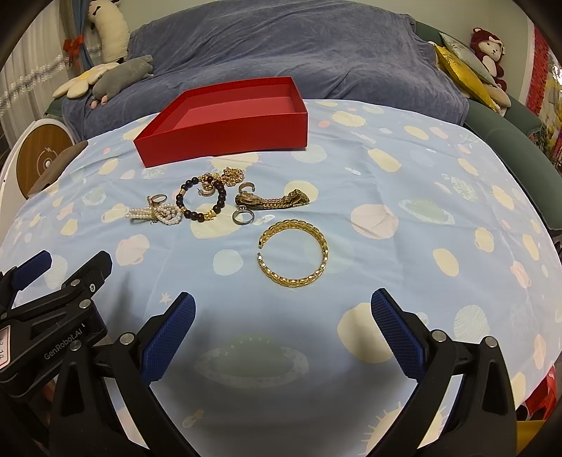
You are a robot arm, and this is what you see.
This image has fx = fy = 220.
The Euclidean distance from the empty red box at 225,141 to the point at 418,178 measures 10.0 inches.
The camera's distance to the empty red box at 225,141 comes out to 10.0 inches.
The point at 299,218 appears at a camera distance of 7.7 inches.
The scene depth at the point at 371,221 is 7.6 inches.
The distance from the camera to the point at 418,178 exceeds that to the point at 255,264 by 2.7 inches.
